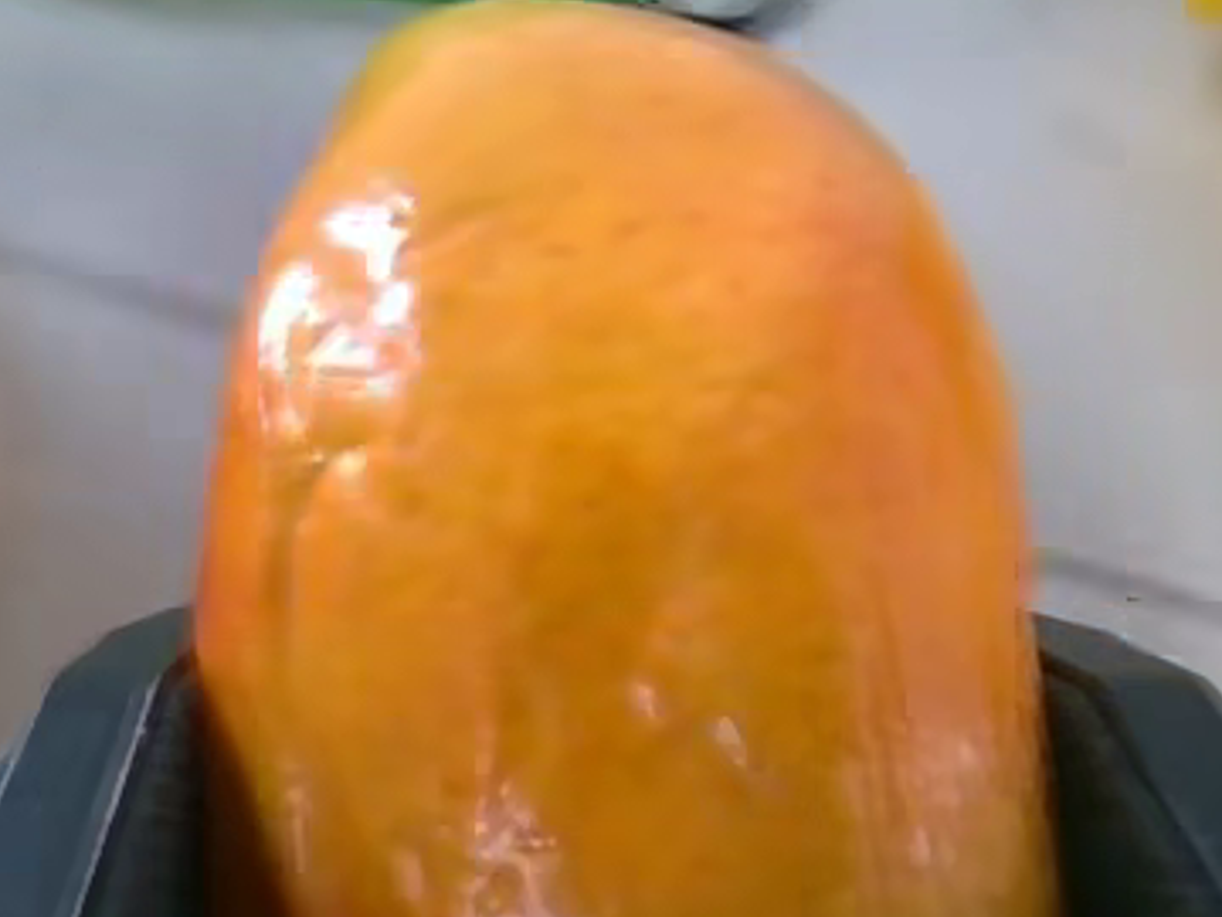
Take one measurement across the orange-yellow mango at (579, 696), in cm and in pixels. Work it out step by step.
Real span ≈ 4.4 cm
Edge pixels: (210, 728), (1036, 658)
Apparent span = √((1036 - 210)² + (728 - 658)²) = 829 px
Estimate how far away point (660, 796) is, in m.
0.06
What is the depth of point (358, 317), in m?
0.07
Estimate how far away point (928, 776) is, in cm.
6.4
